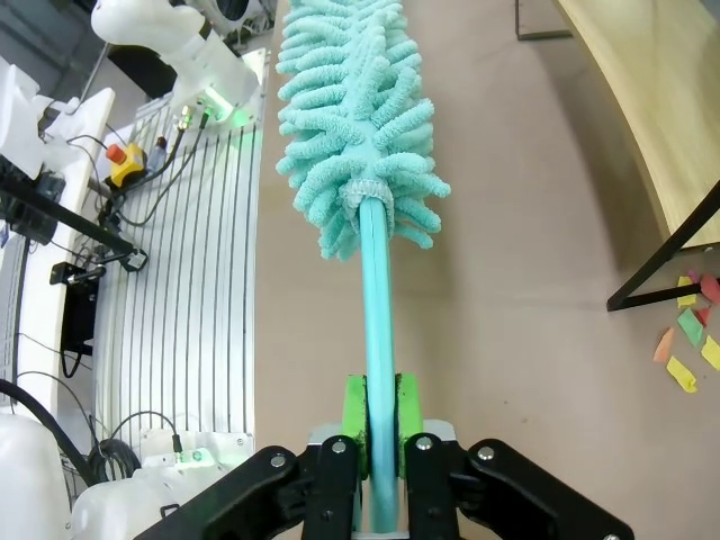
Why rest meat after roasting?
Resting lets the juices settle back through the meat, so less is lost when it is cut.
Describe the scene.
A gripper with black arms and green pads holds a teal fluffy duster above a brownish floor. On the left are white robot equipment, cables and a ribbed metal surface. On the right is a light wood table with black legs, with colorful scraps on the floor near it.
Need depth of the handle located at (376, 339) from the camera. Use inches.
5.4 inches
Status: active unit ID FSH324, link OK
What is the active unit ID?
FSH324
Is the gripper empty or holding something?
The gripper is closed around a teal handle.
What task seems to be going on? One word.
Dusting
